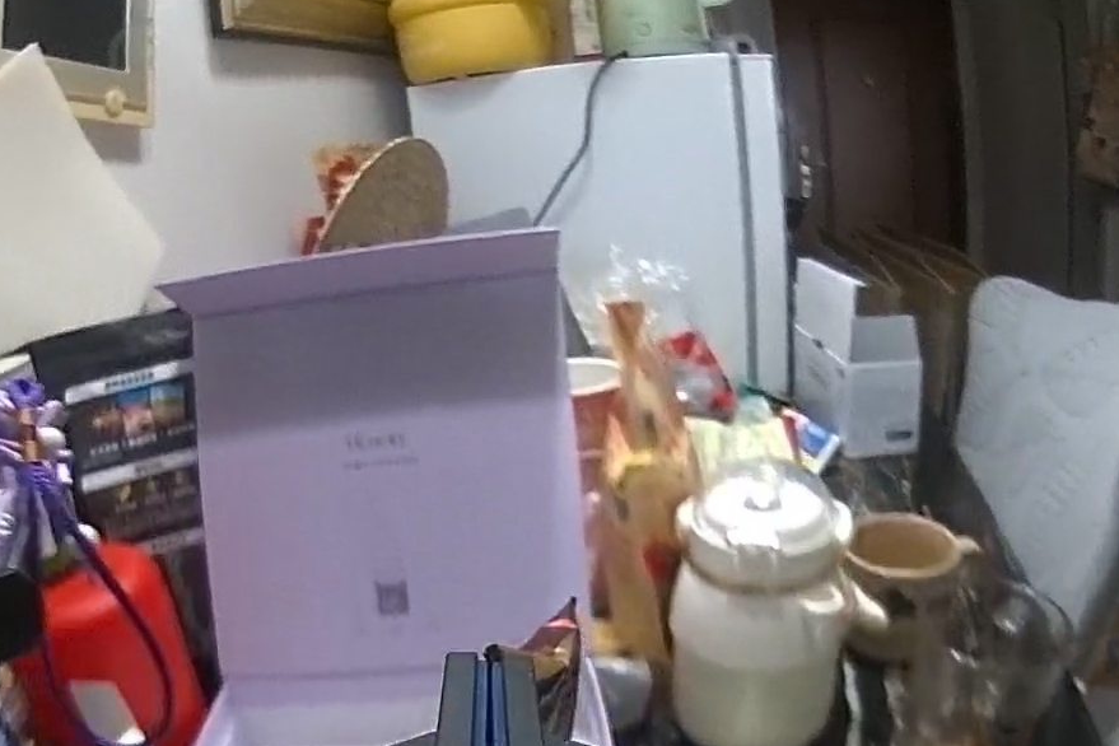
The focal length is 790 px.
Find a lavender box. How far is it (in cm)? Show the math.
Position in the image: (386, 423)
Endpoints: (207, 555), (585, 572)
Apparent size = √((585 - 207)² + (572 - 555)²) = 378 px
Actual size ≈ 22.2 cm
Distance from the camera = focal length · actual size / apparent size = 790 · 22.2 / 378 = 46.4 cm
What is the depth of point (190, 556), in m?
0.460
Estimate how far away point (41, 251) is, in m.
0.528
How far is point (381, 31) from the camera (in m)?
1.011
